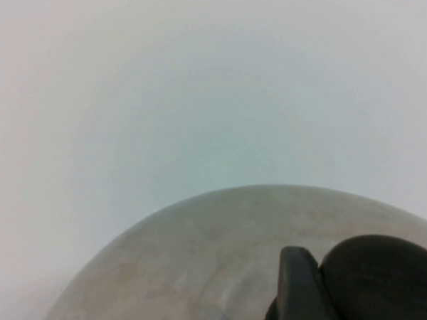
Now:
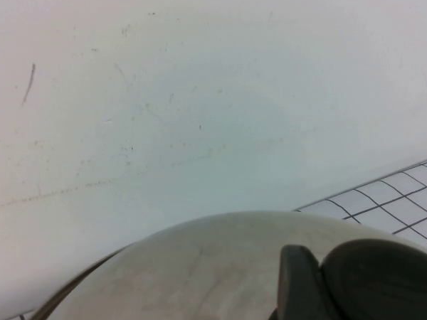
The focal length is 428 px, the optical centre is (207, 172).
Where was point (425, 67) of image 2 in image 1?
out of view
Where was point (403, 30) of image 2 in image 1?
out of view
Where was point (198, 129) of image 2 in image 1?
out of view
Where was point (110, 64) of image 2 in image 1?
out of view
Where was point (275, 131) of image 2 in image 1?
out of view
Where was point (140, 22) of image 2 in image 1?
out of view
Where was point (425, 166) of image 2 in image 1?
out of view
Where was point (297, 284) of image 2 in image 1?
on the gripper
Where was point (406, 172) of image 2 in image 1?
out of view
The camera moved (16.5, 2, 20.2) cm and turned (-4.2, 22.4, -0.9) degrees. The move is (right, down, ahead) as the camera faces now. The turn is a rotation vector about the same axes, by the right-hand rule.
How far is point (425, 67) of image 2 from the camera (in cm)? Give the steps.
Same point in image 1: out of view, so can't triangulate
Estimated depth ≈ 52.6 cm
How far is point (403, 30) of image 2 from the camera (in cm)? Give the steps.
Same point in image 1: out of view, so can't triangulate
Estimated depth ≈ 46.8 cm
